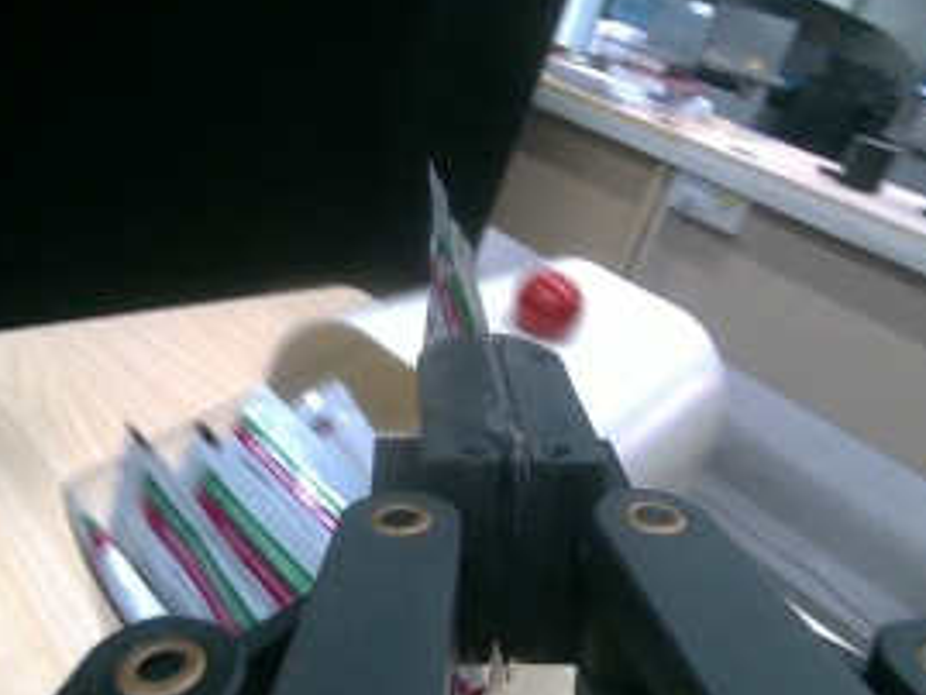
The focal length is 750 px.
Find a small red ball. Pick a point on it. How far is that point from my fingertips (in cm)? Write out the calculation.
Where the fingertips would meet: at (471, 387), depth ≈ 11.2 cm
Small red ball: at (549, 307), depth ≈ 26.0 cm
Ahead = object depth - fingertip depth = 26.0 - 11.2 = 14.8 cm
Right of the fingertips ≈ 3.9 cm
Down from the fingertips ≈ -1.9 cm
Distance = sqrt(ahead^2 + right^2 + down^2) = sqrt(14.8^2 + 3.9^2 + (-1.9)^2) = 15.4 cm
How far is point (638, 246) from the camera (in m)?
1.647
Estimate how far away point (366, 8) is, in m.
1.076
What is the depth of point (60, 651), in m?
0.345
